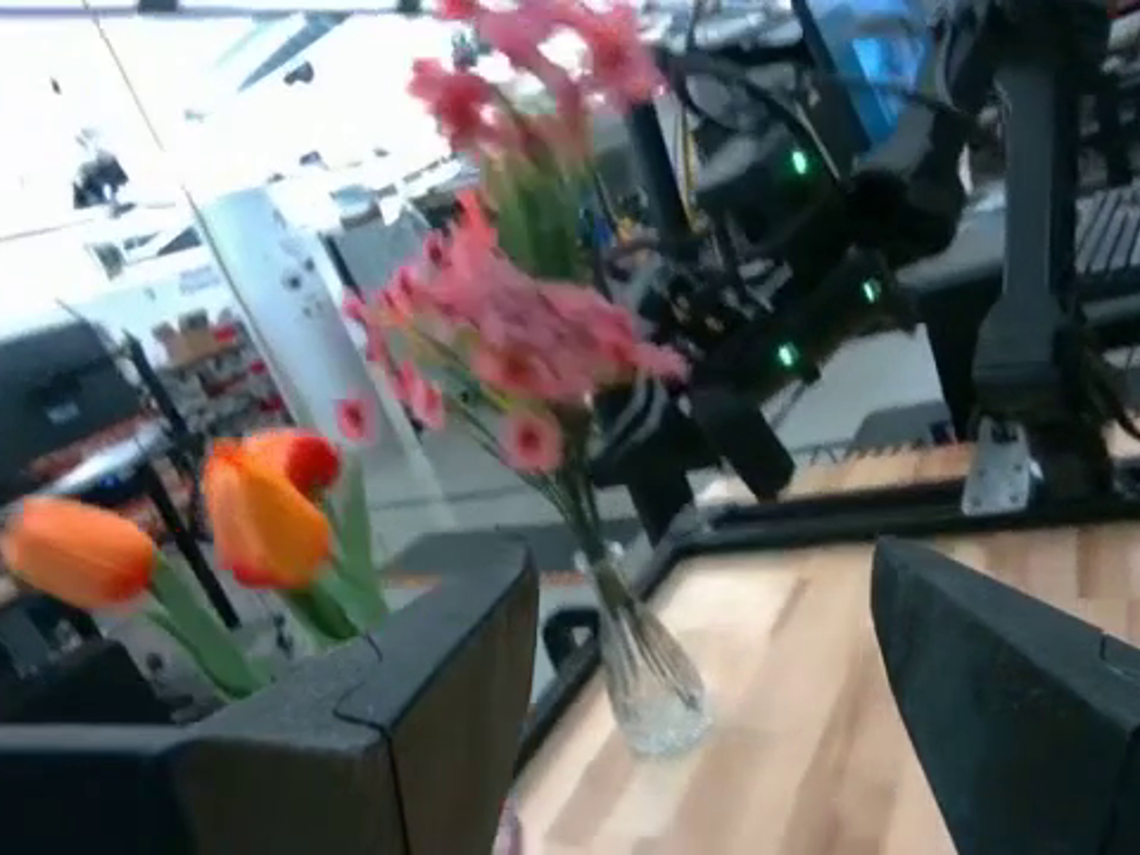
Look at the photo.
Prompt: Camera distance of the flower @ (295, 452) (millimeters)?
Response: 345 millimeters.

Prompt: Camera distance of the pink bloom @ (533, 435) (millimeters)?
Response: 389 millimeters.

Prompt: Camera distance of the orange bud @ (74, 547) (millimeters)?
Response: 251 millimeters.

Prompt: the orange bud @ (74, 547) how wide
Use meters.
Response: 0.032 meters.

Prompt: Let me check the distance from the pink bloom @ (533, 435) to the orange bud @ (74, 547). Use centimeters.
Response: 19.5 centimeters.

